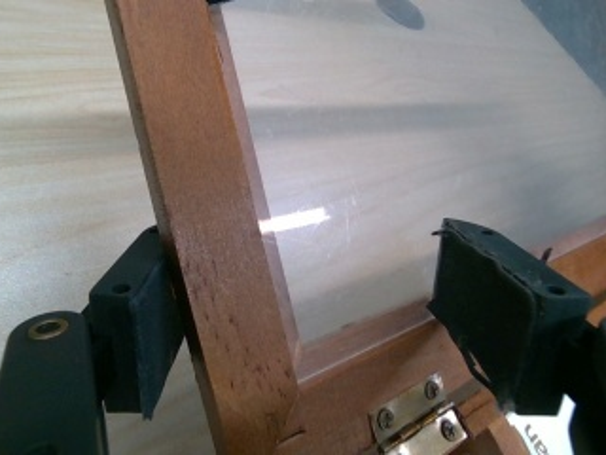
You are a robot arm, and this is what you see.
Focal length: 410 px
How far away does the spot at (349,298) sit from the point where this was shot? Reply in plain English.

It's about 16.6 centimeters away.

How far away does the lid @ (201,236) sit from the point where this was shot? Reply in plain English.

It's about 7.4 centimeters away.

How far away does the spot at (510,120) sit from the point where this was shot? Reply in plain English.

It's about 31.7 centimeters away.

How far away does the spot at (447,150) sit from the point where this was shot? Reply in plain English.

It's about 25.5 centimeters away.

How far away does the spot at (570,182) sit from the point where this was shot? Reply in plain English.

It's about 31.0 centimeters away.

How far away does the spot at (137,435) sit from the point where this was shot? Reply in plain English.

It's about 11.0 centimeters away.

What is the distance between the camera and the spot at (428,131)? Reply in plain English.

Roughly 25.6 centimeters from the viewpoint.

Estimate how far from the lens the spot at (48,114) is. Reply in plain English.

The spot at (48,114) sits about 14.5 centimeters away.

